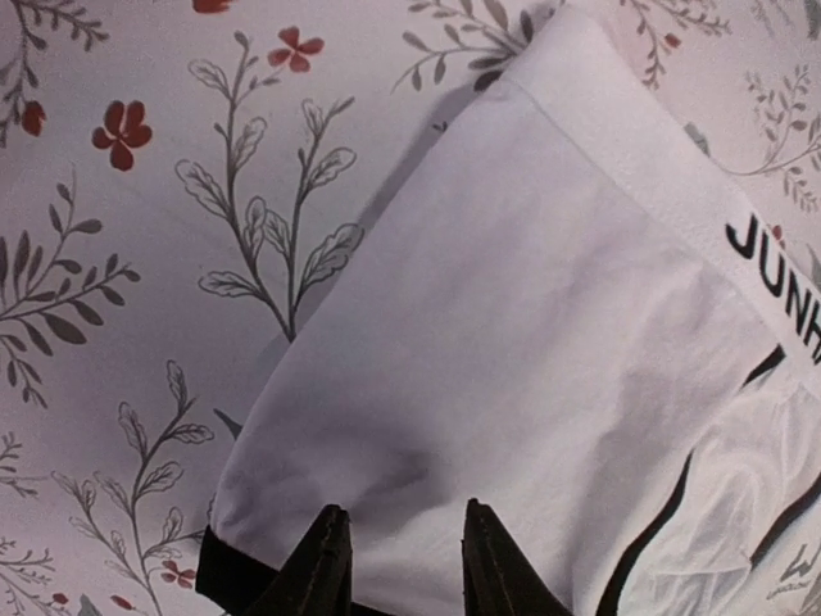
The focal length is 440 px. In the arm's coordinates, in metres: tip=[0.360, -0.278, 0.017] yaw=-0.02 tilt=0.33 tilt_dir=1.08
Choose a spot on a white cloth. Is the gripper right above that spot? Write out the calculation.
White cloth: at (548, 321)
Spot straight below the gripper: (401, 495)
Offset right in the image: about 0.038 m
Offset up in the image: about 0.045 m
Image right, in the arm's axes = (cos(yaw), sin(yaw)) = (cos(-0.02), sin(-0.02)) = (1.000, -0.020)
Image up, in the arm's axes = (-sin(yaw), cos(yaw)) = (0.020, 1.000)
Move = offset right * image right + offset up * image up = 0.038 * (1.000, -0.020) + 0.045 * (0.020, 1.000) = (0.039, 0.044) m
Goal = tip + move = (0.360, -0.278) + (0.039, 0.044) = (0.399, -0.234) m
Length of the move = sqrt(0.039^2 + 0.044^2) = 0.059 m
Lined up (within 0.02 m)? 0.059 >= 0.02, so no
